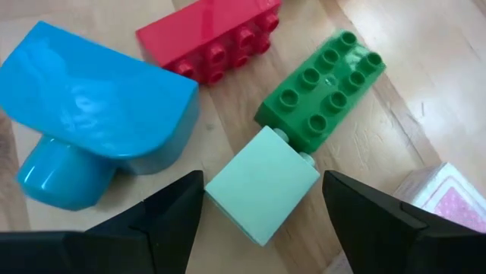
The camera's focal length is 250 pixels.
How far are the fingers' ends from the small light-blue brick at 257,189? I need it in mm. Approximately 18 mm.
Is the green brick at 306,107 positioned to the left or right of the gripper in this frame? I'd say right.
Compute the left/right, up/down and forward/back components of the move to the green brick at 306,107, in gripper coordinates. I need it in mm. You'd move 16 mm to the right, 32 mm up and 6 mm forward.
